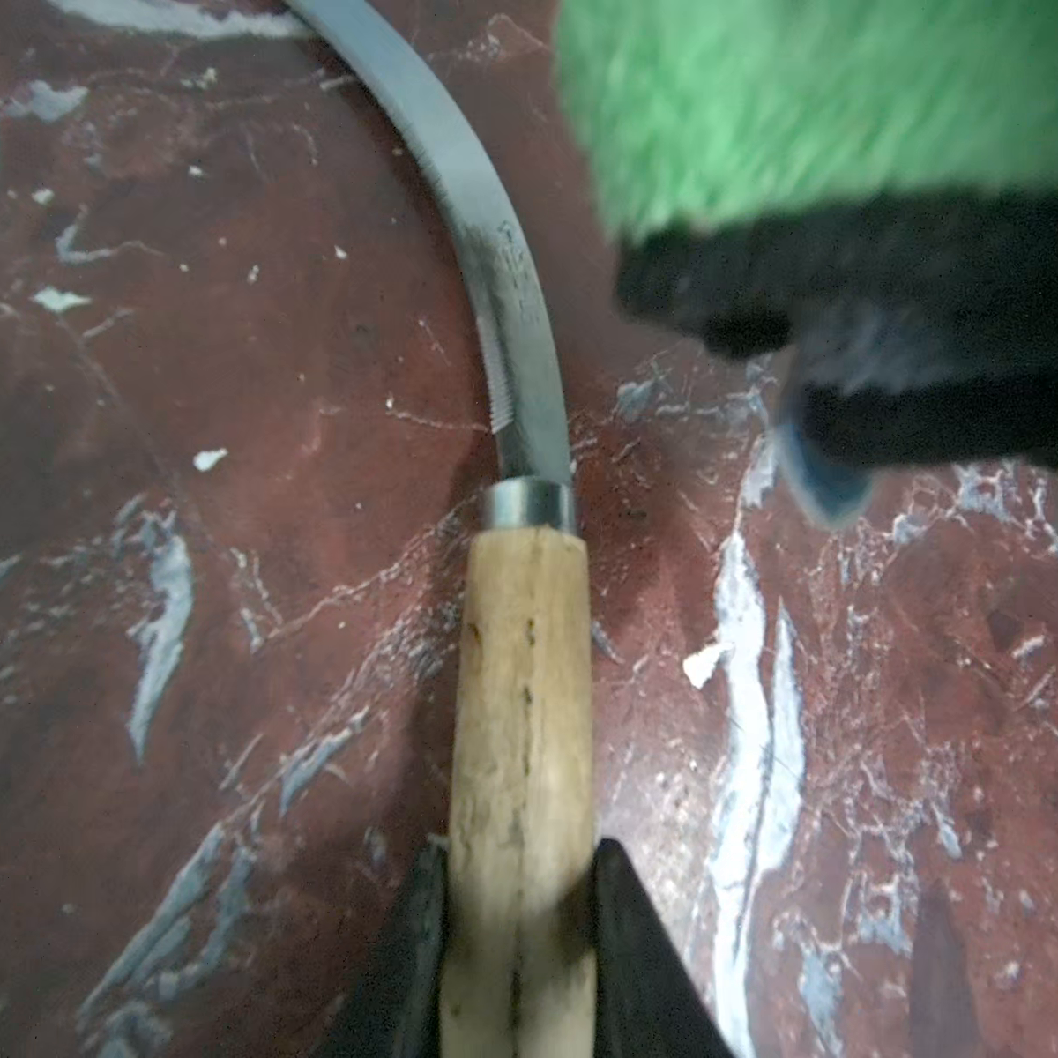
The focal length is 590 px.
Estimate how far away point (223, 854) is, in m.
0.095
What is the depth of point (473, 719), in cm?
8.8
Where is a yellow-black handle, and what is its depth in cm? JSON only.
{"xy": [516, 994], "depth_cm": 7.6}
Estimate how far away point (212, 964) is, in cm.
9.1
